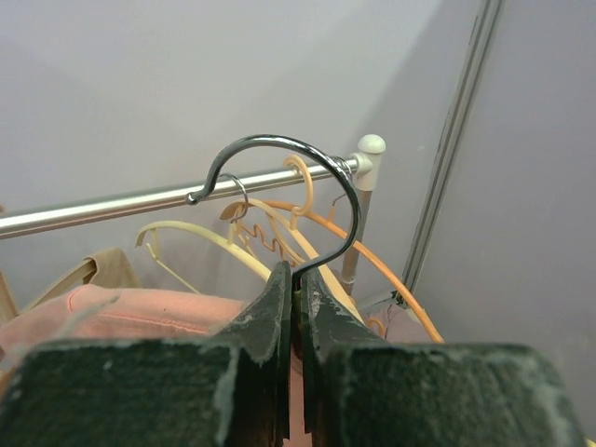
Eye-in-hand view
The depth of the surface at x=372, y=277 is 954 millimetres.
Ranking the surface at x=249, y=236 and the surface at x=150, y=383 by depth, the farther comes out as the surface at x=249, y=236.
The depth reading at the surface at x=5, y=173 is 455 millimetres.
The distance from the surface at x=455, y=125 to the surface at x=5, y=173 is 793 millimetres.
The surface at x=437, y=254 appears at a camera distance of 919 millimetres.
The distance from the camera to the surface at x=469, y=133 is 774 millimetres.
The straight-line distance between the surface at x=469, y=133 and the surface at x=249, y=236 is 515 millimetres.
